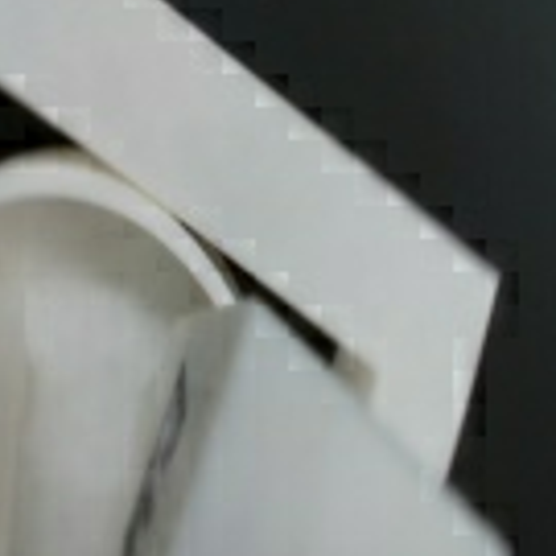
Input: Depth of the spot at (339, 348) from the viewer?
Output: Its depth is about 16 cm.
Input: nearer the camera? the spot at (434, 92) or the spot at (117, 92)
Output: The spot at (117, 92) is closer to the camera.
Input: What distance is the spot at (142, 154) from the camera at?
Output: Estimated at 13 cm.
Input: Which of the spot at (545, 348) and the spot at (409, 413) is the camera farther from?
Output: Looks like the spot at (545, 348).
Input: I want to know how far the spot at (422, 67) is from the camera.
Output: About 16 cm from the camera.
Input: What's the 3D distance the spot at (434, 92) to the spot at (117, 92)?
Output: About 8 cm.
